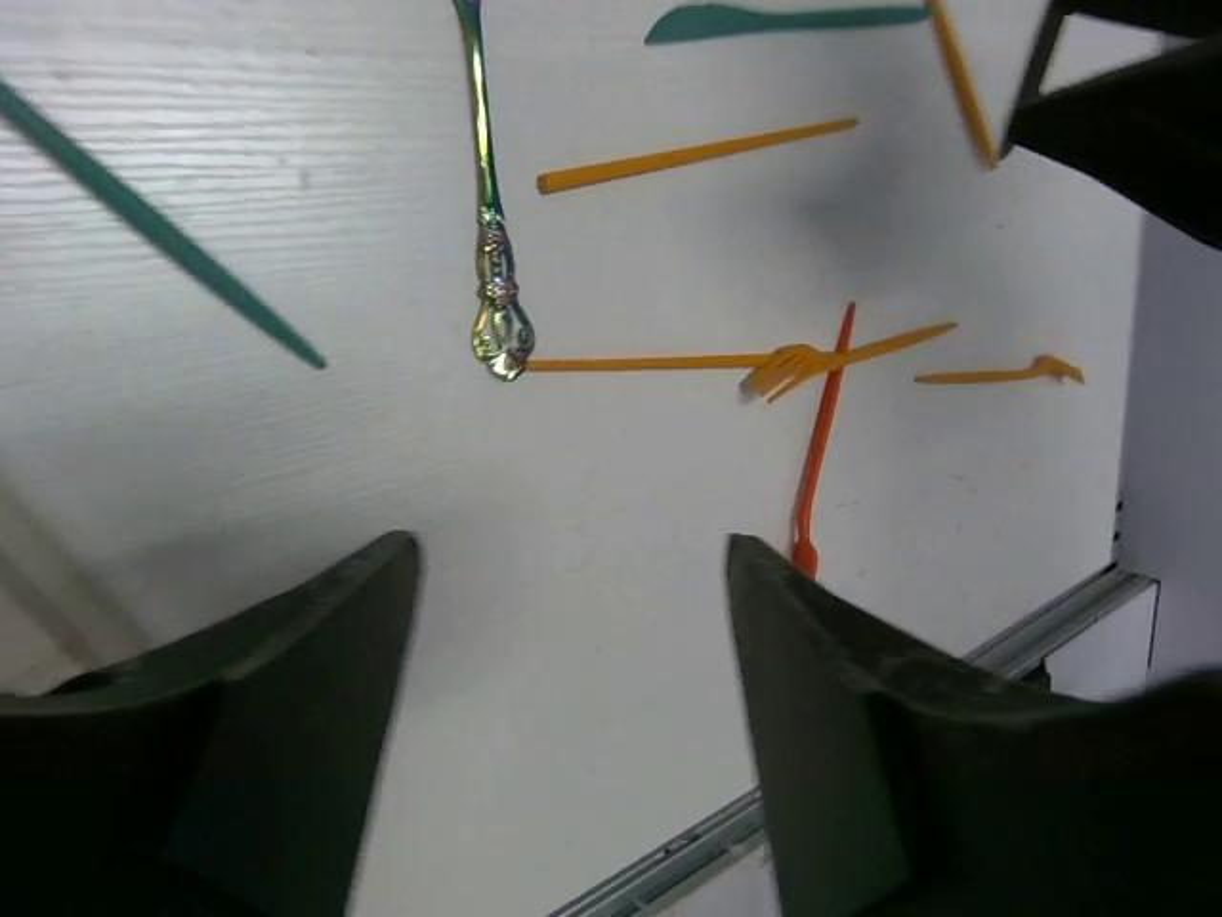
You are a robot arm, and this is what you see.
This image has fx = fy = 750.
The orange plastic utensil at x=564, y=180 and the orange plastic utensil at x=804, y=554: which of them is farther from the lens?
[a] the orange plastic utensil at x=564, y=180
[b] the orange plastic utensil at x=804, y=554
[b] the orange plastic utensil at x=804, y=554

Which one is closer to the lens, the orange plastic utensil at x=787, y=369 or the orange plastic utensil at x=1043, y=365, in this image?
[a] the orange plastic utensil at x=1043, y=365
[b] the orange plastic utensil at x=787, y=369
[b] the orange plastic utensil at x=787, y=369

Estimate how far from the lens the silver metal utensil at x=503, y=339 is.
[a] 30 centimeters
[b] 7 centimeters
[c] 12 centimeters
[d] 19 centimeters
[a] 30 centimeters

